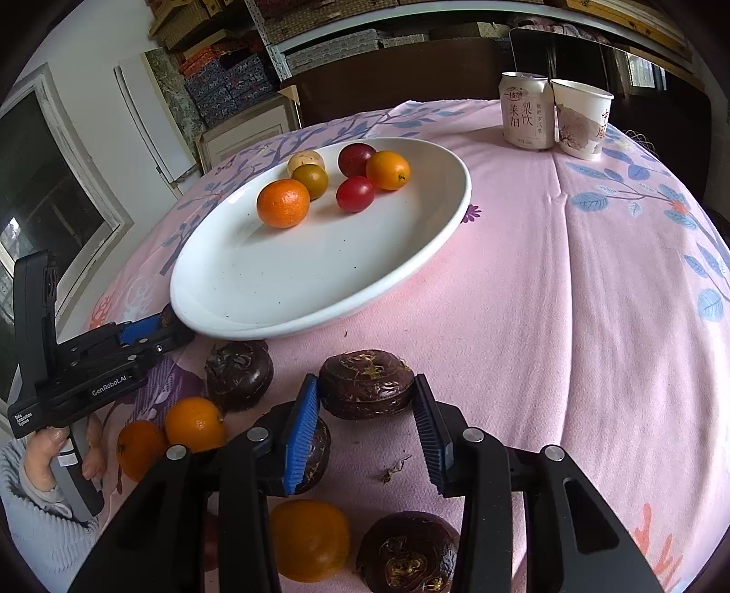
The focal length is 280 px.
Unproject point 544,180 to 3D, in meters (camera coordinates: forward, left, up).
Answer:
(0.198, -0.160, 0.118)

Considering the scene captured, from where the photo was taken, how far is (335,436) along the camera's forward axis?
0.126m

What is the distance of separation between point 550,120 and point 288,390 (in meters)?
0.356

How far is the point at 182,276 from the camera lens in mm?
200

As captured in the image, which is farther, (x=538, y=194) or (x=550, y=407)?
(x=538, y=194)

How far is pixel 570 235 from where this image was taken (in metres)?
0.153

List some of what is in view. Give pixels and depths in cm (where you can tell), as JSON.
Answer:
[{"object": "white oval plate", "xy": [283, 283], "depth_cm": 19.3}, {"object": "paper cup", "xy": [582, 119]}, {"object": "drink can", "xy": [524, 111], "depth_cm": 20.7}]

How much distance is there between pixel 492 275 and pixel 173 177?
1.581m

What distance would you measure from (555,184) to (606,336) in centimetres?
15.7

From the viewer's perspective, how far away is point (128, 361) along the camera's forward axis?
4.87 inches

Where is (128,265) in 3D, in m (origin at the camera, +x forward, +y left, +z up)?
(0.355, 0.417, 0.080)

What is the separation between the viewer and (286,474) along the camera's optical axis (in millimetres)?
63

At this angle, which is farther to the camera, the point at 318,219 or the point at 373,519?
the point at 318,219

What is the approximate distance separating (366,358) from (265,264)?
0.141m

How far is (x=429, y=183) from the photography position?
21.0 cm

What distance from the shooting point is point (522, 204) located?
18.6 cm

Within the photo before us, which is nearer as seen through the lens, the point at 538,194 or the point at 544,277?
the point at 544,277

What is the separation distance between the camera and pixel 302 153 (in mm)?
263
